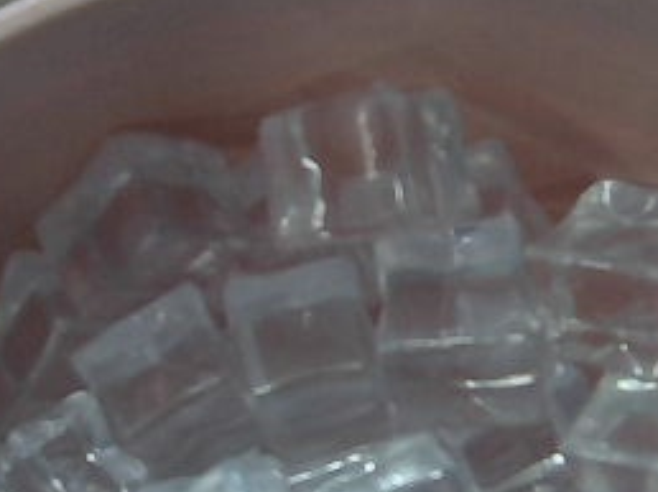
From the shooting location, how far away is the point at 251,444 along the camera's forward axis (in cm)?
17.5

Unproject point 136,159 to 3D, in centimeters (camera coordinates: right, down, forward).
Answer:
(-2.9, -1.3, 17.6)

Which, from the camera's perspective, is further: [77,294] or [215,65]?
[77,294]

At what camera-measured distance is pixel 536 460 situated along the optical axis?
0.581ft

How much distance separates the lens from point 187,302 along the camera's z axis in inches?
6.98

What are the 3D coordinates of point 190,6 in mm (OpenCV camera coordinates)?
(-17, -29, 143)

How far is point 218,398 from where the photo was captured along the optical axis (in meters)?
0.17

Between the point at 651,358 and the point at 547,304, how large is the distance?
1.8cm

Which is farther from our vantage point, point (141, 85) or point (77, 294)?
point (77, 294)

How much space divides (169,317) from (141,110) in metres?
0.03

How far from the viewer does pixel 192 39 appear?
152 millimetres

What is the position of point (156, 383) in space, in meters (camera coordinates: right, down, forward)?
(-0.026, 0.021, 0.176)

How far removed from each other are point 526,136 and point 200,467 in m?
0.07

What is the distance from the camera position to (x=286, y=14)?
0.15 metres

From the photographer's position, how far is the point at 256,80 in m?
0.17

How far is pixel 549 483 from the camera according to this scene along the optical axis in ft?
0.58

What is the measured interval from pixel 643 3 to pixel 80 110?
7.2 centimetres

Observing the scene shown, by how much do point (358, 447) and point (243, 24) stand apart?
0.212 ft

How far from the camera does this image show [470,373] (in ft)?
0.58

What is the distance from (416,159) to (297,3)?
36 mm
